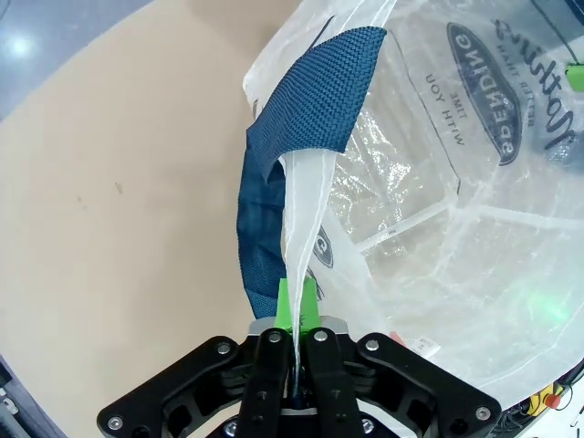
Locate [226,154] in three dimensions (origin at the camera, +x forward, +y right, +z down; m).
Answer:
(0.357, -0.073, -0.076)

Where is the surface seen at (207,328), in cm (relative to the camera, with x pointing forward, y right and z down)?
(38.2, -10.4, 12.8)

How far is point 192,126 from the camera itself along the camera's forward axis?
1.145ft

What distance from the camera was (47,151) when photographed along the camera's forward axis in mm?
333

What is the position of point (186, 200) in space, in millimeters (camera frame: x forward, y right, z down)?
(360, -119, -26)

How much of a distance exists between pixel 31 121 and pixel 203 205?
273 millimetres

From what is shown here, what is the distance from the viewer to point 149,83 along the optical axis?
13.26 inches

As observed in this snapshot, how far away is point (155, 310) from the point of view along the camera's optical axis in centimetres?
37.3

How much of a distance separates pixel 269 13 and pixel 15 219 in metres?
0.43

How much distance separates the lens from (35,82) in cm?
31.7

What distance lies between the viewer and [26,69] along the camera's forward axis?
31.1 centimetres

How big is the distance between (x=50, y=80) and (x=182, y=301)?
33.9 cm

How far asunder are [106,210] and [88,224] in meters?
0.03

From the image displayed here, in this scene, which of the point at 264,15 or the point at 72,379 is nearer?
the point at 264,15

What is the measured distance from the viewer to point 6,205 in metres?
0.33

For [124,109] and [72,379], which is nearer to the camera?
[124,109]

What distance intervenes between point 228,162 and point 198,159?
34mm

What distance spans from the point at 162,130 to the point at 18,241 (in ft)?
0.86

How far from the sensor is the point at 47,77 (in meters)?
0.32

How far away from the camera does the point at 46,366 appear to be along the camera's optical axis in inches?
14.45
